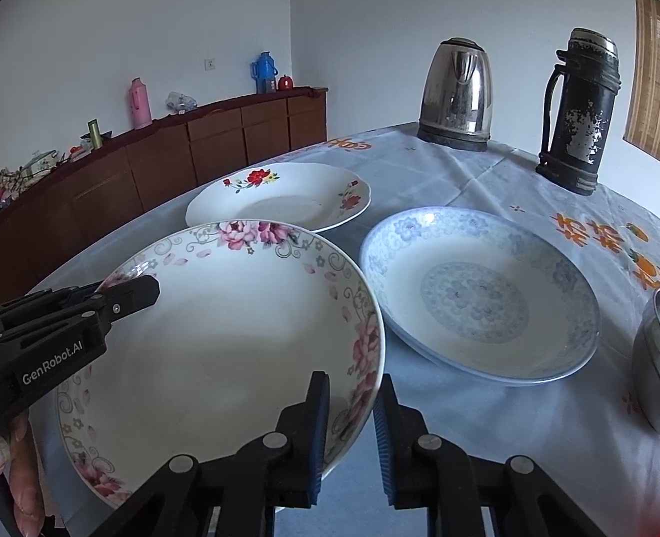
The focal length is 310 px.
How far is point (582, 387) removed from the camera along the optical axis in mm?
136

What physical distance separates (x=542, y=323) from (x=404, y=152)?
403 millimetres

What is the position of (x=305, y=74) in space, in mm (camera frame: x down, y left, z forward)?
(-1696, 235, 2284)

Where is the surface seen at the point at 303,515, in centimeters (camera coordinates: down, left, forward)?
(10.5, 1.3, 10.1)

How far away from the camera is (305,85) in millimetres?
2344

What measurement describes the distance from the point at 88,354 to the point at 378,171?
396 millimetres

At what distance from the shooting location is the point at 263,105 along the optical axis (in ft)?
6.24

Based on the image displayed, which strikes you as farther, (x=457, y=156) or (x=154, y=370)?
(x=457, y=156)

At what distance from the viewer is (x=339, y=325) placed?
152 mm

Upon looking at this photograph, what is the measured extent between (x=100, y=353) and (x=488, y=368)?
0.634 ft

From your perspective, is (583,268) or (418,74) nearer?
(583,268)

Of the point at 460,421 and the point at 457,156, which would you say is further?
the point at 457,156

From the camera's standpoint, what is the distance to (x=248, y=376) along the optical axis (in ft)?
0.49

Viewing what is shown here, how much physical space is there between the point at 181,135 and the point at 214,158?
0.30 metres

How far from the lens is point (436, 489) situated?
0.179ft

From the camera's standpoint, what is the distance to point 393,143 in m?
0.55

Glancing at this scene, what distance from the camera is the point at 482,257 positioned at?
23.4 cm

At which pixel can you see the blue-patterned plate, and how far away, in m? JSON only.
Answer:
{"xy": [479, 293], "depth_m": 0.204}
